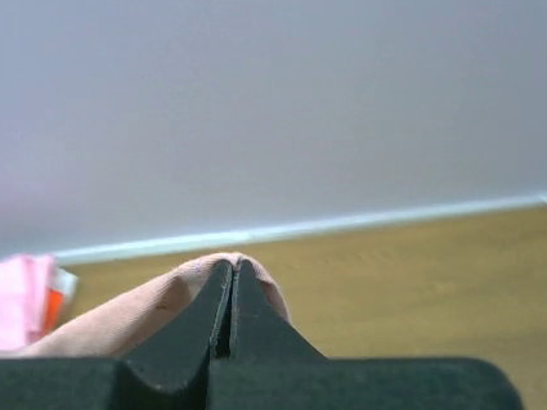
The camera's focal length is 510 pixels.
Less than 26 centimetres between the lens and pixel x=426, y=19?
Answer:
No.
How much distance separates the camera from pixel x=249, y=95? [cm] Just the number.
Answer:
71.3
Can you tell how far pixel x=218, y=148 is from the camera? [cm] Just the number.
Answer:
78.2
From this vantage point, how far off is pixel x=160, y=244? [cm] Just the number.
Answer:
92.9
Give me the range from the camera to pixel x=162, y=127. [cm] Just the number.
Answer:
75.7
